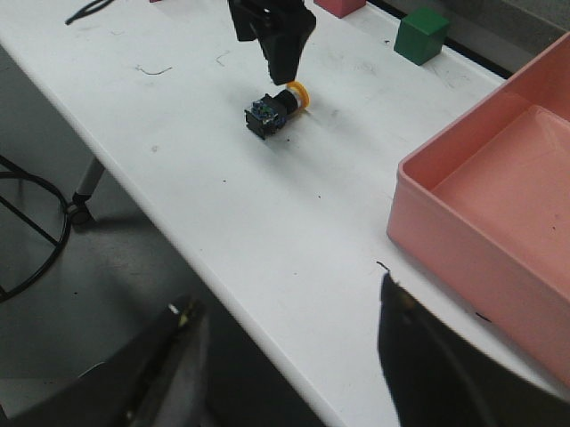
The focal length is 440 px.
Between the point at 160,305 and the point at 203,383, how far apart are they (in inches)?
44.01

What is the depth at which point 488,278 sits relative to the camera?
1.175ft

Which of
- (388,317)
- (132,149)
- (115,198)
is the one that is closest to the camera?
(388,317)

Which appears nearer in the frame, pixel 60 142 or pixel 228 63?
pixel 228 63

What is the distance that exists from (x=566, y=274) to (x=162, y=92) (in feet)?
1.627

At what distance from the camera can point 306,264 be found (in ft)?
1.402

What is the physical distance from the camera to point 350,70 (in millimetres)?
602

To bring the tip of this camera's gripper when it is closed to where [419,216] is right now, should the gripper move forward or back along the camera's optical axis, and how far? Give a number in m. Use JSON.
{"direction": "forward", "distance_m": 0.264}

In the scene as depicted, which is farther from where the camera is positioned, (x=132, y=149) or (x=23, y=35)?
(x=23, y=35)

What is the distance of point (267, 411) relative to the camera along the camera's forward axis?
3.358 ft

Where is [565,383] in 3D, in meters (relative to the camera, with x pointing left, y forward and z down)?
(-0.233, 0.362, 0.149)

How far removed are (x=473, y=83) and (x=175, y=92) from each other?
1.292ft

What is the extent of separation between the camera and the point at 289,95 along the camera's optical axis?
1.726 ft

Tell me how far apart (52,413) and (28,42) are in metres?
0.682

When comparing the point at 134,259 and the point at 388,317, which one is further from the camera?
the point at 134,259

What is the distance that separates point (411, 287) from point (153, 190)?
28.2cm

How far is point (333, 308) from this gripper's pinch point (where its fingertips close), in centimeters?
29.6

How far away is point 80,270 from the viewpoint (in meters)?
1.216

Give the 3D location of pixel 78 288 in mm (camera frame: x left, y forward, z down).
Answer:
(547, 1187, 230)

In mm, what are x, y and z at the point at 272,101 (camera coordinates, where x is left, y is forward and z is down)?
(12, 519, -120)

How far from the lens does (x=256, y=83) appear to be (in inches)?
22.91

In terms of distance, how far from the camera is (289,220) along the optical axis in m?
0.458

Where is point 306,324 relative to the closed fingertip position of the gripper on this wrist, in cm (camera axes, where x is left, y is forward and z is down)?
(-1.9, 27.6, 7.6)

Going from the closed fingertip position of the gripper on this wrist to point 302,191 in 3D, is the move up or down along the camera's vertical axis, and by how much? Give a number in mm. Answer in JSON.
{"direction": "up", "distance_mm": 44}

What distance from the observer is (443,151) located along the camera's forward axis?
1.395ft

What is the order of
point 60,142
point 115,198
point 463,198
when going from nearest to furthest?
point 463,198 → point 115,198 → point 60,142

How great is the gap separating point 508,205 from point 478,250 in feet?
0.503
